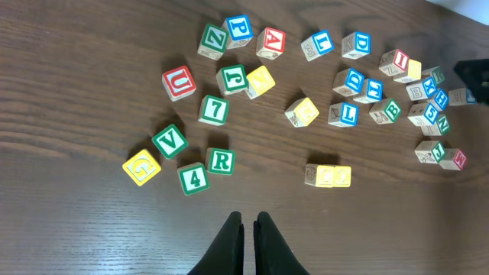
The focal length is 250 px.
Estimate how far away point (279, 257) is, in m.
0.061
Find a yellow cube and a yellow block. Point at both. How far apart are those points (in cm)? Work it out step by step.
Yellow cube: pixel (260, 79), depth ~ 32.1 cm
Yellow block: pixel (306, 111), depth ~ 34.6 cm
Difference in the image plane ~ 7.5 cm
Depth difference = 34.6 - 32.1 = 2.5 cm
Distance = sqrt(difference in the image plane**2 + depth difference**2) = sqrt(7.5**2 + 2.5**2) = 7.9 cm
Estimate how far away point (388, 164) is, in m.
0.431
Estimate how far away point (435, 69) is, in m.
0.436
